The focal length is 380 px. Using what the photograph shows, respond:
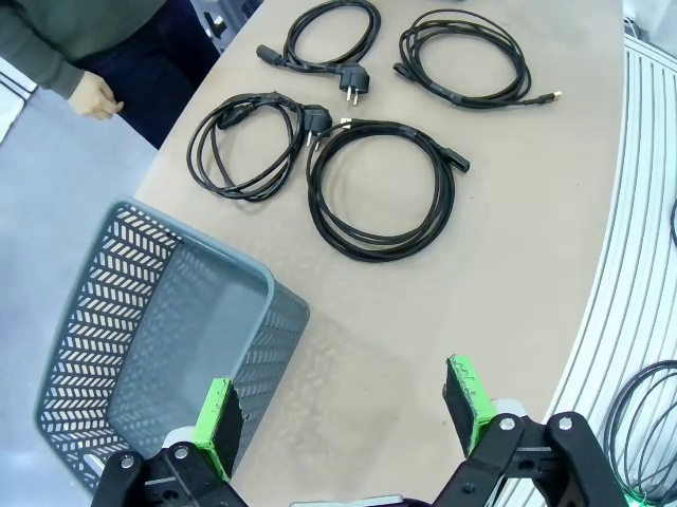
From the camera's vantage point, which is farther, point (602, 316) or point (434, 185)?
point (602, 316)

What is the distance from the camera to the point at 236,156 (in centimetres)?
48.0

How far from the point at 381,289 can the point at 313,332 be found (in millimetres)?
85

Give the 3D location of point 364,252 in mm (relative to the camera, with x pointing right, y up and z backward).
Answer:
(27, 6, -398)

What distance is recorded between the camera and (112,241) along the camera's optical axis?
36.8 cm

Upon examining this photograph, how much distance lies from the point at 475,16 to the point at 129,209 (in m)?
0.530

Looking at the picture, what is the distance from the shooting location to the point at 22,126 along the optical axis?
6.726ft

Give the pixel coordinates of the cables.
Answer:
(446,194)

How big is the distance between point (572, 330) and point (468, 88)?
31.3cm

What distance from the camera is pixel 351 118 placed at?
0.434 m

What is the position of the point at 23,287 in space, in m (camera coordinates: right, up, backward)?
(-1.778, -0.167, -1.631)

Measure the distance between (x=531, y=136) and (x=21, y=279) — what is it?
241.2cm

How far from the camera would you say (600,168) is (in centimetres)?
36.9

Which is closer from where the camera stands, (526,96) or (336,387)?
(336,387)

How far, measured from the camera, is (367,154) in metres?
0.437

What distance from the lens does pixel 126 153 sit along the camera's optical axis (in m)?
1.653

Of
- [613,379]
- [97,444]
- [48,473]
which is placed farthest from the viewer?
[48,473]

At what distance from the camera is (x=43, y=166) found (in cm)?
183.4
